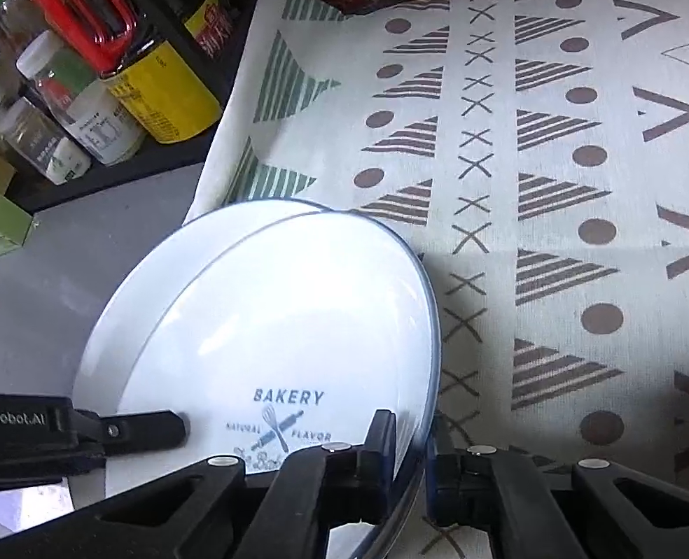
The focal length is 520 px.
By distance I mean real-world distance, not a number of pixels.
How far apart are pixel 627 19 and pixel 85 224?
0.448 m

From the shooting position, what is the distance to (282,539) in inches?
2.53

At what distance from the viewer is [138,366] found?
0.783 feet

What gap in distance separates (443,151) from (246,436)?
0.181 meters

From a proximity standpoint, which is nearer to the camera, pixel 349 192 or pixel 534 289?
pixel 534 289

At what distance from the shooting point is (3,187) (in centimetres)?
49.7

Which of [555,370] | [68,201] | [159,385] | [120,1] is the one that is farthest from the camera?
[68,201]

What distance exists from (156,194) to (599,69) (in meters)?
0.324

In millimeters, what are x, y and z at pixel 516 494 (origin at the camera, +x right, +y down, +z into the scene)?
(27, 35, 76)

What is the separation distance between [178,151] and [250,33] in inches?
3.96

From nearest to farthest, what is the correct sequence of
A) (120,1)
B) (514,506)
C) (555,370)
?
(514,506) < (555,370) < (120,1)

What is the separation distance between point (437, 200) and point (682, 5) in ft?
0.722

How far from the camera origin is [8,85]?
0.392 m

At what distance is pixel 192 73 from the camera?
0.309m

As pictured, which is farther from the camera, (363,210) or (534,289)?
(363,210)

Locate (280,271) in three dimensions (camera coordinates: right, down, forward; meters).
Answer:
(-0.027, -0.004, 0.221)

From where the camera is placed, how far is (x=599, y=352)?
197 millimetres

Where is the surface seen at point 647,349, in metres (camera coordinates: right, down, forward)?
(0.124, 0.029, 0.188)

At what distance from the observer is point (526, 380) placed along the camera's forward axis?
20.6 cm

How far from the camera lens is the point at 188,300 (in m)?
0.239

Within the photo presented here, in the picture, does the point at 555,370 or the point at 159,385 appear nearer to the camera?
the point at 555,370

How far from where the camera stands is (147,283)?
0.242m

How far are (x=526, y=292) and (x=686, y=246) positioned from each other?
7.9 centimetres
